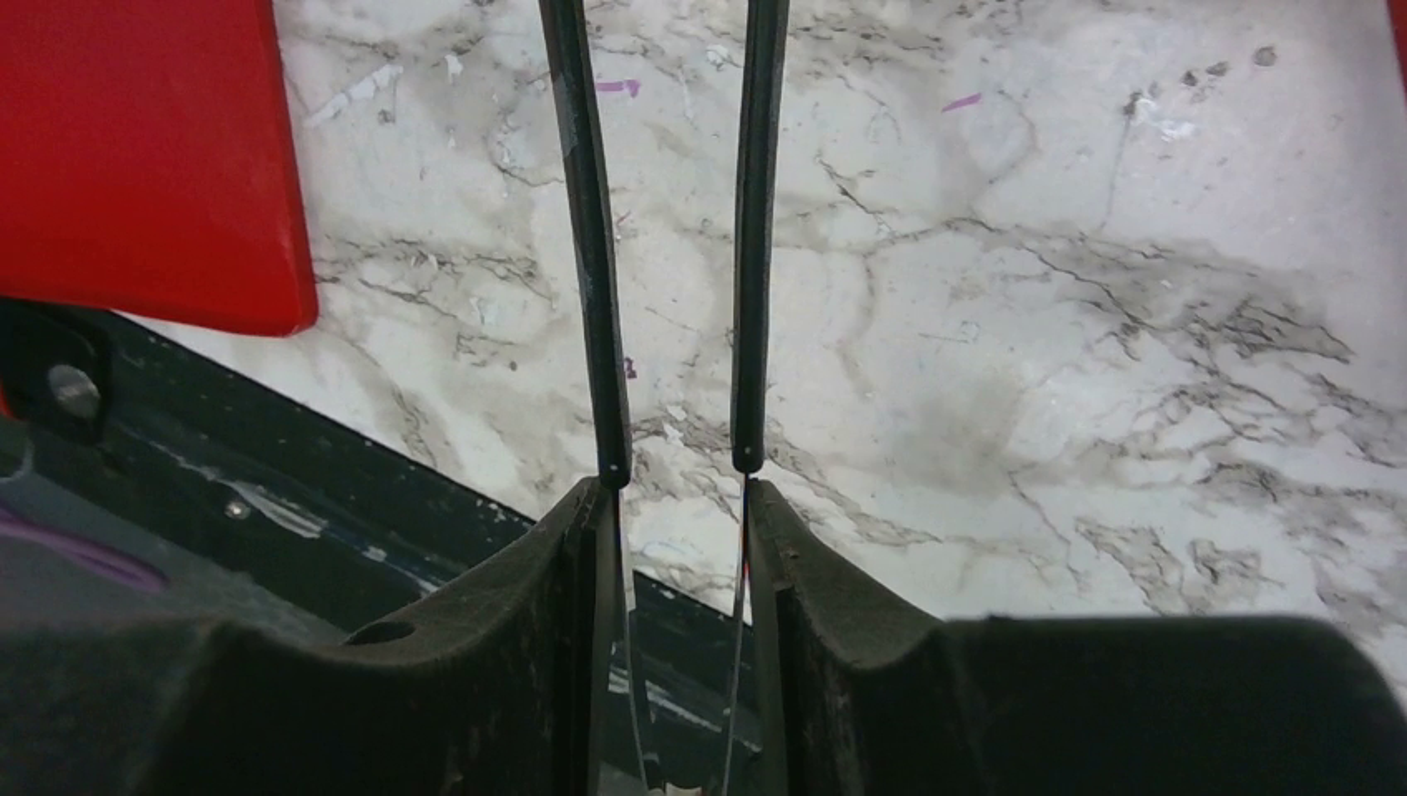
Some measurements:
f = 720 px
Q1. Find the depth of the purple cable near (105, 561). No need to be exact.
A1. Estimated at 42 centimeters.

